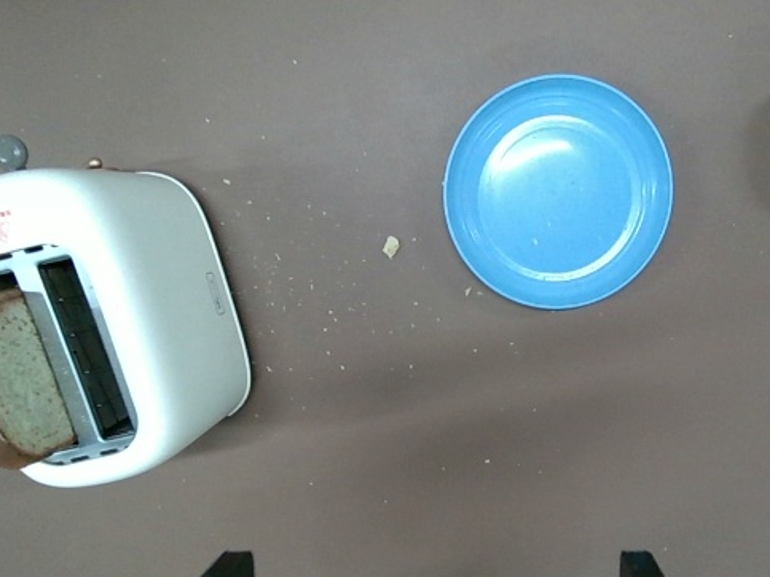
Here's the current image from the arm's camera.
**Suppose the image is cut in two down the middle and only the right piece is saved. Is the toaster in the saved piece?**
No

**To drag the toaster toward the middle of the image, which side of it do you hold, left or right?**
Right

